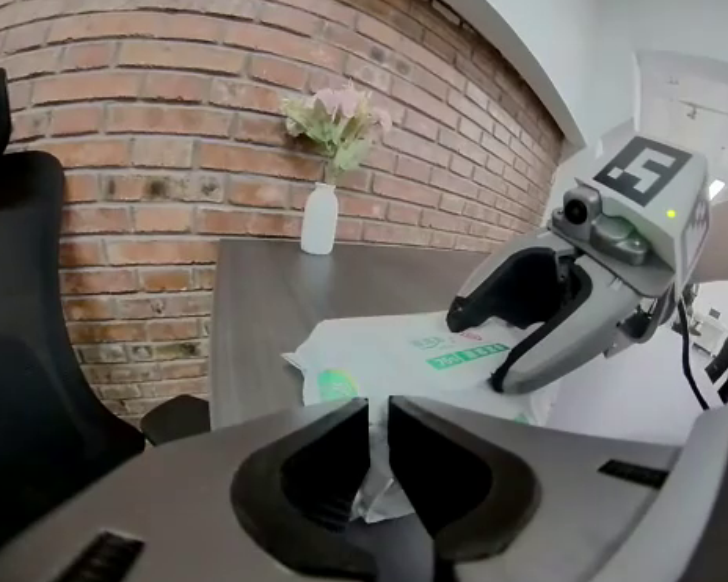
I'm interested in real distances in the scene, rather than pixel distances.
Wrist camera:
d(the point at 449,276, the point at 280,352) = 38.6 cm
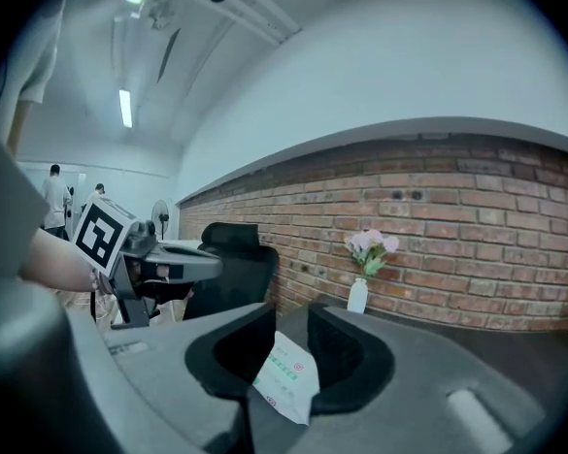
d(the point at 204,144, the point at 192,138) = 141.3 cm
